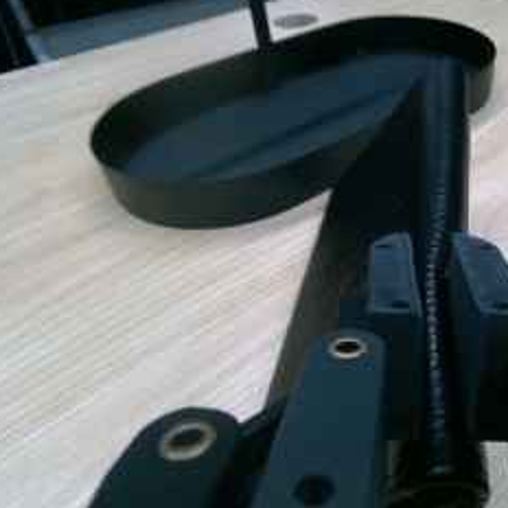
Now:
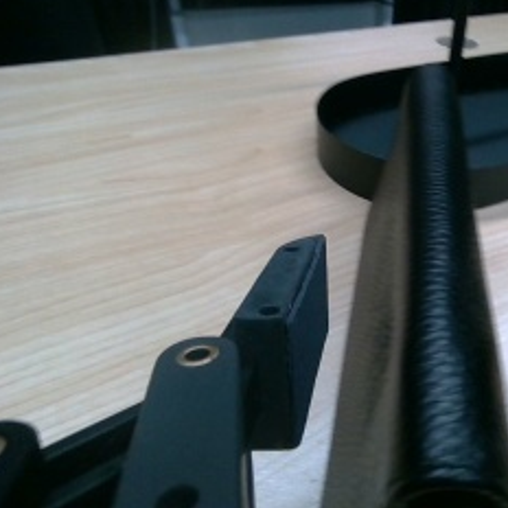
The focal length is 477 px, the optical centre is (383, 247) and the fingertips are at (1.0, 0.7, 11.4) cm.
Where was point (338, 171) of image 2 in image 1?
[129, 201]
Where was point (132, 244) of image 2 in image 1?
out of view
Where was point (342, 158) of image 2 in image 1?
[129, 188]
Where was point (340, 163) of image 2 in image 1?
[129, 193]
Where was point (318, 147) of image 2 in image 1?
[107, 178]
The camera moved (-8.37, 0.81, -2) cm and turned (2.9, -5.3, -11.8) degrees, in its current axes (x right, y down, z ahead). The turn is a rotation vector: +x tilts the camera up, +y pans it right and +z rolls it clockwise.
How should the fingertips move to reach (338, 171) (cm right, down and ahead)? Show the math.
In image 1: (129, 201)
Lens distortion: small
Without the rotation = (129, 201) rotated by (-2.9, 5.3, 11.8) degrees = (196, 182)
Shift in x = 196 - 338 = -142 px
Pixels from centre = 196 - 383 = -187 px
Depth = (focal length * move right - pixels from centre * move ahead) / shift = (477 * (-8.37) - (-187) * (-2)) / (-142) = (-3992.49 - 374) / (-142) = -4366.49 / (-142) = 30.7 cm
Right of the camera = (x - centre x) * depth / focal length = (338 - 383) * 30.7 / 477 = -2.9 cm
Down from the camera = (y - centre y) * depth / focal length = (171 - 247) * 30.7 / 477 = -4.9 cm
From the fingertips = (right, down, depth) - fingertips = (-2.9, -4.9, 30.7) - (1.0, 0.7, 11.4) = (-3.9, -5.6, 19.3) cm
Would closing now pinch that exact spot? no
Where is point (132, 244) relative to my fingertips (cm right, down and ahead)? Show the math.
In image 1: out of view, so can't triangulate
Estimated depth ~ 24.5 cm
Right of the camera = (x - centre x) * depth / focal length = (132 - 383) * 24.5 / 477 = -12.9 cm
Down from the camera = (y - centre y) * depth / focal length = (244 - 247) * 24.5 / 477 = -0.2 cm
From the fingertips = (right, down, depth) - fingertips = (-12.9, -0.2, 24.5) - (1.0, 0.7, 11.4) = (-13.9, -0.9, 13.1) cm
Would closing now pinch that exact spot? no
